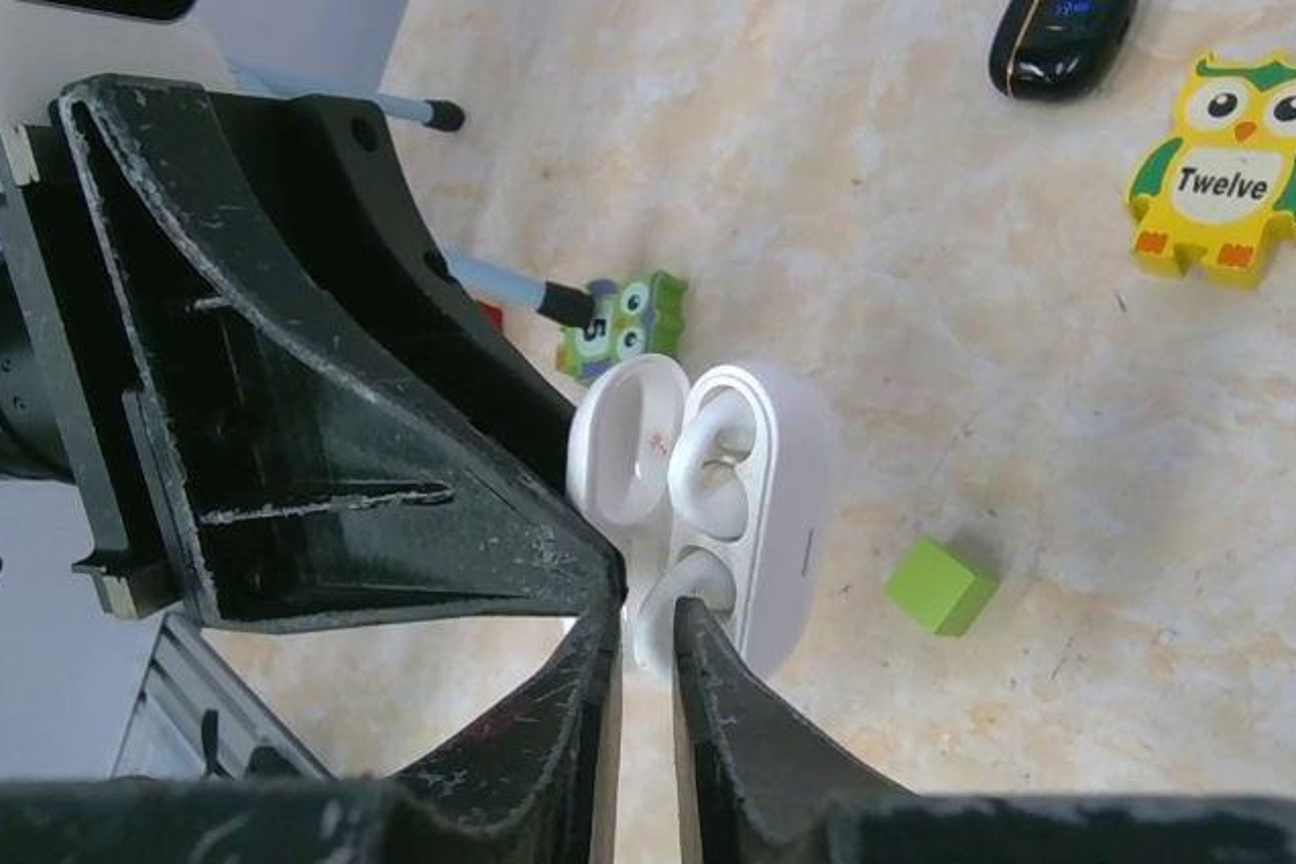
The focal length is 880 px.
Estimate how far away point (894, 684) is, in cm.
33.1
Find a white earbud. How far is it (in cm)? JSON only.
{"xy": [711, 499], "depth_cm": 15.5}
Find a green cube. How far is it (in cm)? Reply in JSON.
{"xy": [938, 588], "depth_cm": 30.1}
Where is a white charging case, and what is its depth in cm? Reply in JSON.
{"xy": [637, 407], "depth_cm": 16.1}
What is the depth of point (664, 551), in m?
0.168
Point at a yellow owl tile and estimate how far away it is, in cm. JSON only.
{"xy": [1225, 194], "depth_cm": 27.3}
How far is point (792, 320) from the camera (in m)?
0.391
